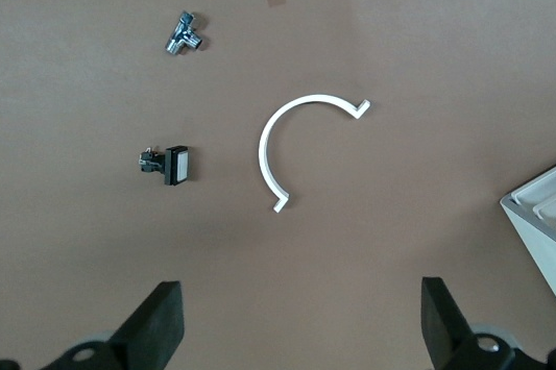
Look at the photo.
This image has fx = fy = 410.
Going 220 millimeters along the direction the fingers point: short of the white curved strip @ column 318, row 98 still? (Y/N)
Y
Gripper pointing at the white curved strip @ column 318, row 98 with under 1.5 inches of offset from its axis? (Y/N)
N
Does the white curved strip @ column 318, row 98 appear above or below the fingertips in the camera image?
above
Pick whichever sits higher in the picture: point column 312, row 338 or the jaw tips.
the jaw tips
